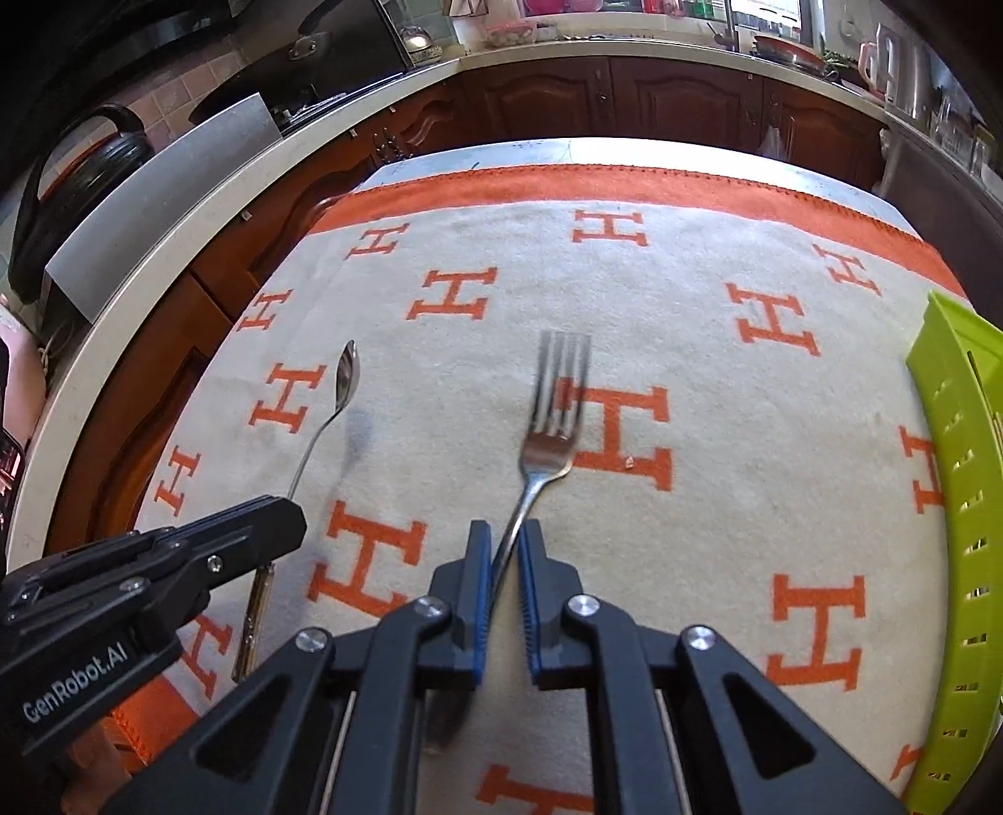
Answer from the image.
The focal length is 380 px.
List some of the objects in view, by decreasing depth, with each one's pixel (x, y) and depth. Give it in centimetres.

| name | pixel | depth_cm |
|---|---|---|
| wooden cabinet | [439, 117] | 60.8 |
| wooden cabinet | [247, 251] | 32.3 |
| white orange tablecloth | [754, 464] | 12.3 |

